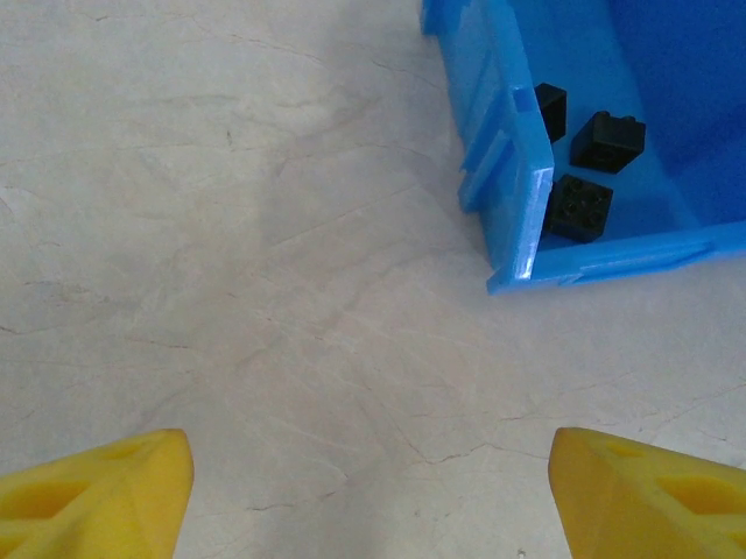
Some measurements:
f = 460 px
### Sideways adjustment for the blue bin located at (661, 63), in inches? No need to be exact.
Right by 7 inches.

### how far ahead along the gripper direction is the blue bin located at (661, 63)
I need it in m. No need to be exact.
0.24 meters.

